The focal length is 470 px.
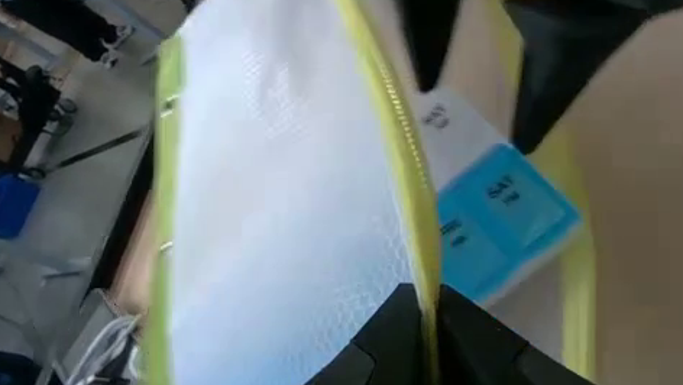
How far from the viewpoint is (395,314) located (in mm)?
84

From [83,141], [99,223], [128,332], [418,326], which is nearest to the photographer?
[418,326]

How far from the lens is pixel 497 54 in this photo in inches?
11.41

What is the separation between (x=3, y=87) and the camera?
358.2 centimetres

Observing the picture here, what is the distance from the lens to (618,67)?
0.762 feet

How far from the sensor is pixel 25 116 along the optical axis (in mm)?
3652

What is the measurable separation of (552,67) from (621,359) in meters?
0.12

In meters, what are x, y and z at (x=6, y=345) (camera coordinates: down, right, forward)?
(0.740, -1.609, 2.348)

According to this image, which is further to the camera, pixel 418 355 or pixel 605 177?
pixel 605 177

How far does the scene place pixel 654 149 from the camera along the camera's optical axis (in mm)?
200

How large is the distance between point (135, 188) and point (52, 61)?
396.4 centimetres

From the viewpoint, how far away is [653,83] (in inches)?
8.50

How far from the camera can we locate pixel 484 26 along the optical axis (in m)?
0.31

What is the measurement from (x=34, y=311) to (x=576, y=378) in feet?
10.29

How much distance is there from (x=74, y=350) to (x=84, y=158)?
3.28 metres

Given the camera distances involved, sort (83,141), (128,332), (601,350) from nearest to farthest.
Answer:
(601,350) < (128,332) < (83,141)

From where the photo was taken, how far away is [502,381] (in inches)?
2.36

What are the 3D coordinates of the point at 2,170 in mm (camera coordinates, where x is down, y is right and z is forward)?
(-150, -2375, 3509)

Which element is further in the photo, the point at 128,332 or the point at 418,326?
the point at 128,332

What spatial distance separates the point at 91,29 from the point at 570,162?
3871mm

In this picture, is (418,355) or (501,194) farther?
(501,194)

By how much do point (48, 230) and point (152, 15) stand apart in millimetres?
1597

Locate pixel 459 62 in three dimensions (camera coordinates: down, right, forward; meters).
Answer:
(-0.085, 0.078, 0.306)
